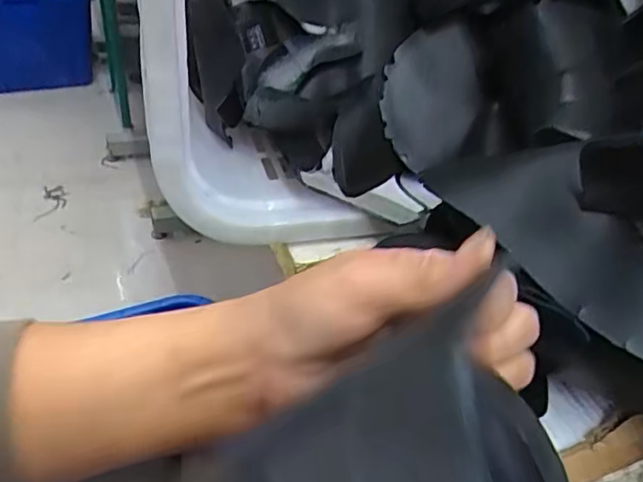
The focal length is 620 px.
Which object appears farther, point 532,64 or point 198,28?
point 198,28

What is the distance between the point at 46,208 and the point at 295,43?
1.46 m

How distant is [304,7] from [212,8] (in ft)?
0.33

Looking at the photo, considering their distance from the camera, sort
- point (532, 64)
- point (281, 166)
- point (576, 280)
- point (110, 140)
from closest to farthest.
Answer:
point (576, 280), point (532, 64), point (281, 166), point (110, 140)

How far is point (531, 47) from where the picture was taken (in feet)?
1.87

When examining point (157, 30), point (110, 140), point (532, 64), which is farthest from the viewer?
point (110, 140)

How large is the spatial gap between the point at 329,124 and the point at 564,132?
0.23 m

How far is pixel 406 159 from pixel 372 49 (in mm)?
117

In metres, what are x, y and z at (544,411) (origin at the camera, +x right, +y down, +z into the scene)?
(0.163, 0.125, 0.452)

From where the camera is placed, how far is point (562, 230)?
16.21 inches

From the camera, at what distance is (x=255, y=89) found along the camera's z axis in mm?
617

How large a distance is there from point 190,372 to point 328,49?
43.2cm

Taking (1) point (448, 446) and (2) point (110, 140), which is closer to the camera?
(1) point (448, 446)

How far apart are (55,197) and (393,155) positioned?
1.47 m

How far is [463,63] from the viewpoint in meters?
0.65

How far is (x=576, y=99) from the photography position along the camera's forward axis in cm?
51.7

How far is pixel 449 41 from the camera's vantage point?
25.87 inches

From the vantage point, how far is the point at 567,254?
402 mm

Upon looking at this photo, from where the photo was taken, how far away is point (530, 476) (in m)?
0.24

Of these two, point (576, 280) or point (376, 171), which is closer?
point (576, 280)

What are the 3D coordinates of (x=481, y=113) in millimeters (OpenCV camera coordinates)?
(165, -131, 637)

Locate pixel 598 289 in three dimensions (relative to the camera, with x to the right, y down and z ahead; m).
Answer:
(0.174, 0.030, 0.390)

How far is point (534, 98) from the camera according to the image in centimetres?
53.6
